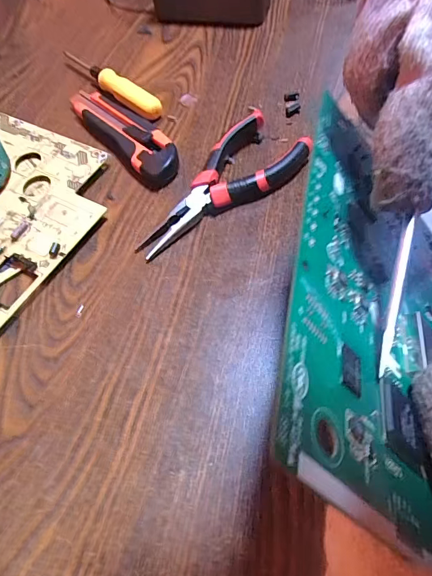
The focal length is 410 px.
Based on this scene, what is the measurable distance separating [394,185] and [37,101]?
40.9cm

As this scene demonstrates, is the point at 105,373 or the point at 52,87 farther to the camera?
the point at 52,87

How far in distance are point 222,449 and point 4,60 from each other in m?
0.496

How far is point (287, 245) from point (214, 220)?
2.38 inches

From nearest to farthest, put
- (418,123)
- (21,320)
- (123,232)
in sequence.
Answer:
(418,123), (21,320), (123,232)

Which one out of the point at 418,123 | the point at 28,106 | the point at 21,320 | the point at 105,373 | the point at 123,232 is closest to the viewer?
the point at 418,123

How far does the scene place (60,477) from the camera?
22.9 cm

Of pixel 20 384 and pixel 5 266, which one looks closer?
pixel 20 384

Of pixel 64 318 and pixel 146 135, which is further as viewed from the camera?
pixel 146 135

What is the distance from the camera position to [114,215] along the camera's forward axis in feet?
1.086

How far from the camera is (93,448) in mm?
236

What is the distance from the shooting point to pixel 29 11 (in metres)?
0.536

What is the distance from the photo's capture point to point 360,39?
0.492 ft

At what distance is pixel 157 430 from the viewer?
0.783 feet

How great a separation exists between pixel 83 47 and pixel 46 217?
0.270 meters

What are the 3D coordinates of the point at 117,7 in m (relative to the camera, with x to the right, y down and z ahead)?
(-0.124, -0.354, 0.519)

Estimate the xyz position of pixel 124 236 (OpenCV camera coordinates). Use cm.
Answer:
(-7.1, -4.0, 31.9)

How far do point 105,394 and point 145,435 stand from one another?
0.120 feet

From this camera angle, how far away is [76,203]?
0.327m

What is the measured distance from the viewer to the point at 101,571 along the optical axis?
0.204 m

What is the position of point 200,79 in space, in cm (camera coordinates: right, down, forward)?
(-1.6, -21.3, 42.1)

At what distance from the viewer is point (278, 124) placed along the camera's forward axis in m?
0.367

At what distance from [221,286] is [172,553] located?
158 millimetres
